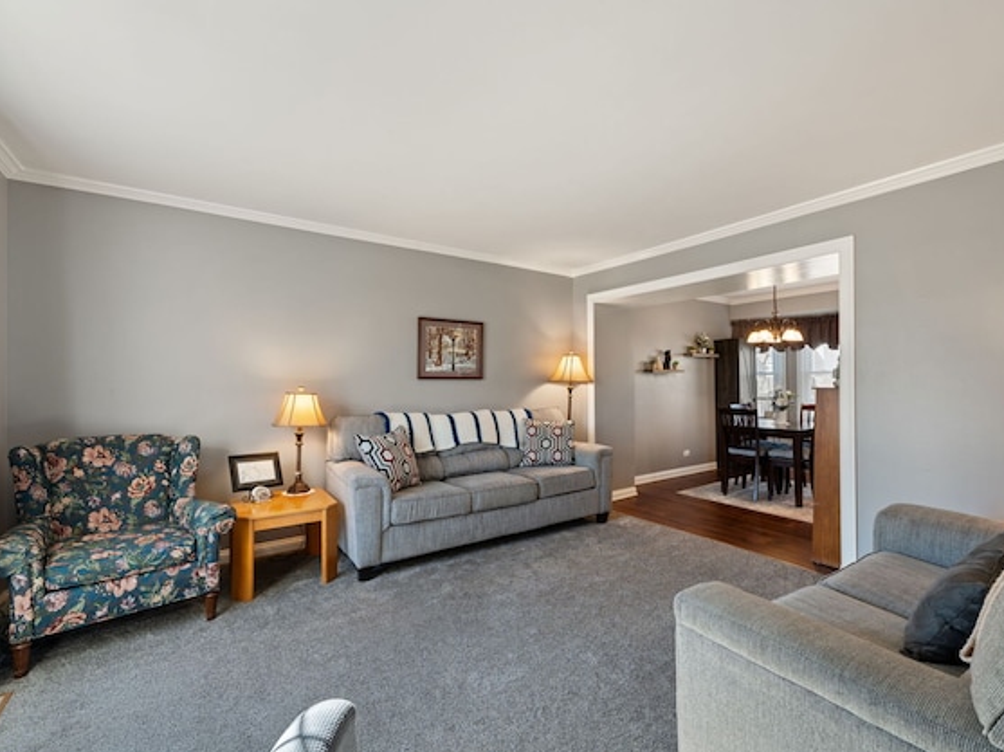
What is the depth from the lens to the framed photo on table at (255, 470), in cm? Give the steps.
Edges: (229, 474), (281, 468)
Actual size parallel to the image plane ≈ 35.8 cm
Size in pixels = sqrt((281 - 229)^2 + (474 - 468)^2) = 52 px
Focal length ≈ 500 px
Distance = focal length * actual size / size in pixels = 500 * 35.8 / 52 = 344.2 cm
